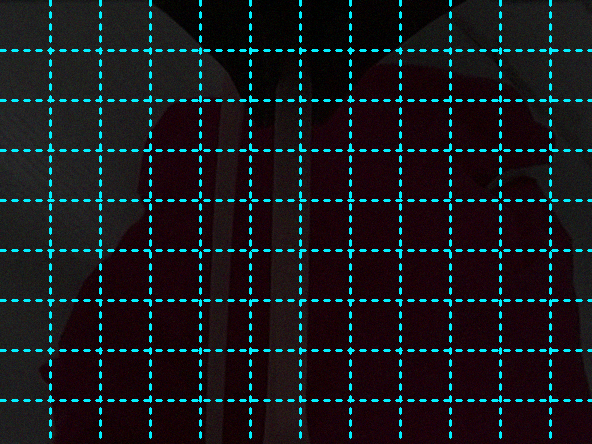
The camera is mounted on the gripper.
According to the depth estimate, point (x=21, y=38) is 282 mm from the camera.
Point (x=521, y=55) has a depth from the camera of 326 mm.
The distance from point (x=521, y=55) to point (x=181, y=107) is 178 mm.
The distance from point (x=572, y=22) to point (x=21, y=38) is 279 mm.
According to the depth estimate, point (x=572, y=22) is 328 mm from the camera.
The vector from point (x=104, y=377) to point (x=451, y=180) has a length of 185 mm.
